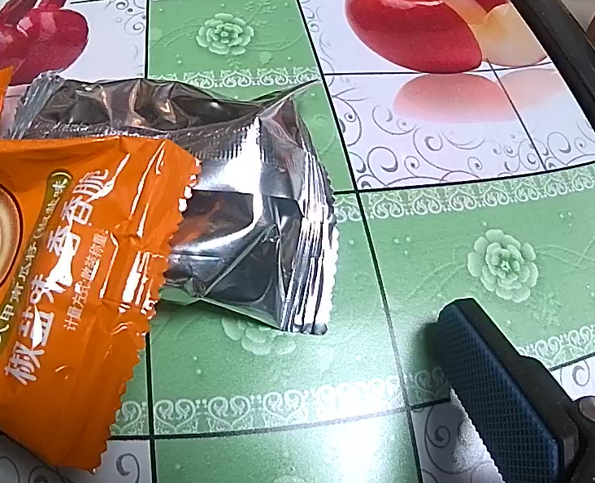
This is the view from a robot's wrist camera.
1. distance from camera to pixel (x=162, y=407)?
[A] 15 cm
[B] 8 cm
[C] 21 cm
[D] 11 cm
D
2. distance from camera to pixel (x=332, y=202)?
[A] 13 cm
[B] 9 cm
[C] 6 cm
A
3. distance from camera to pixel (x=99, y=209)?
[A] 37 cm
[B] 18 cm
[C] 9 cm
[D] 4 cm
C
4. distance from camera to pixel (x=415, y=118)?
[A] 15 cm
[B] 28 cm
A
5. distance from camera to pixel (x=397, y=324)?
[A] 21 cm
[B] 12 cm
B
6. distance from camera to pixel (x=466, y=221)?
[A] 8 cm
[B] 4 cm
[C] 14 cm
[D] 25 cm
C
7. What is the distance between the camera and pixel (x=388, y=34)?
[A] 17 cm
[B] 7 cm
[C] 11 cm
A
